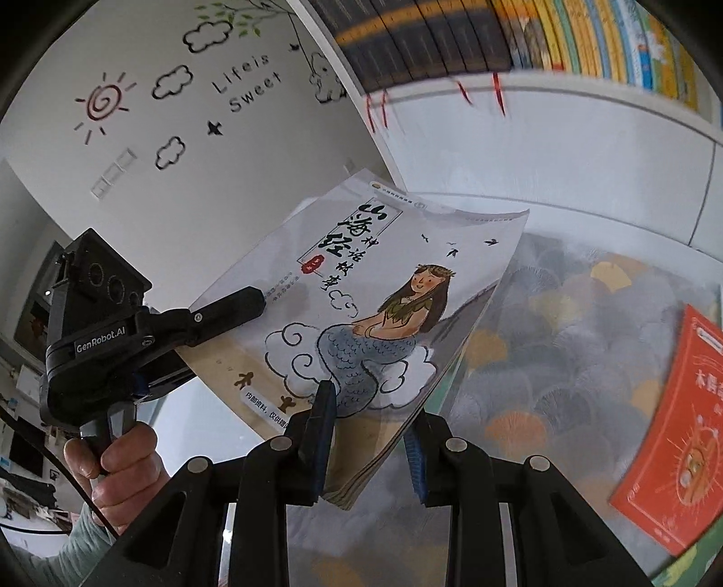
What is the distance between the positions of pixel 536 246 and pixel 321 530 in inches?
14.91

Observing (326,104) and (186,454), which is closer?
(186,454)

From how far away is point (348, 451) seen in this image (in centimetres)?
10.5

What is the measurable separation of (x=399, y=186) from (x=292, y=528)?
0.51m

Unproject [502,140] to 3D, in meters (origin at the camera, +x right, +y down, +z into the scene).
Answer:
(0.171, -0.221, 0.263)

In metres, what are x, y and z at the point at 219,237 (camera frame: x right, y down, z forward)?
(-0.737, -0.415, 1.240)

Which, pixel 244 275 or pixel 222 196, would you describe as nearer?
pixel 244 275

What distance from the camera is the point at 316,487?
66 mm

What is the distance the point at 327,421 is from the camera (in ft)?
0.31

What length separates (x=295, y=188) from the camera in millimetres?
1486

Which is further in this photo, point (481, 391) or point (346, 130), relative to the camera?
point (346, 130)

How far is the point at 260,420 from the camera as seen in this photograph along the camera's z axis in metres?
0.12

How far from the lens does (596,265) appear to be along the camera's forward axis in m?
0.23

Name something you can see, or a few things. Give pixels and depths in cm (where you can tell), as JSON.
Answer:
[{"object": "orange book", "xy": [673, 429]}, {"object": "mermaid-cover book", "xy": [371, 316], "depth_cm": 14.8}, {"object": "fan-patterned tablecloth", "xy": [565, 339], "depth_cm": 20.7}]

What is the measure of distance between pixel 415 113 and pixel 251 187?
126.4cm

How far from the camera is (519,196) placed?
32.1 cm

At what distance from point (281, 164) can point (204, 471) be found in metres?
1.65

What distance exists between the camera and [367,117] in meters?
0.33
